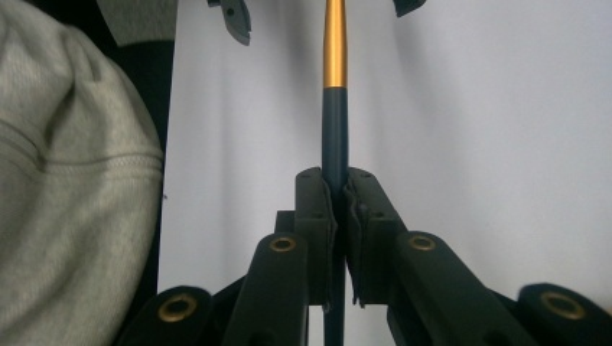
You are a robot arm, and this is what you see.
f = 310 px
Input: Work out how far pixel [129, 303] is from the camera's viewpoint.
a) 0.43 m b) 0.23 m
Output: b)
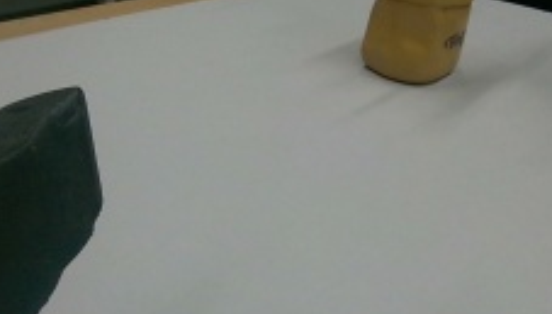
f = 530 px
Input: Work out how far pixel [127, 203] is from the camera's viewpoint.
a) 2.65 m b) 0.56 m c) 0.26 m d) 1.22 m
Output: c)
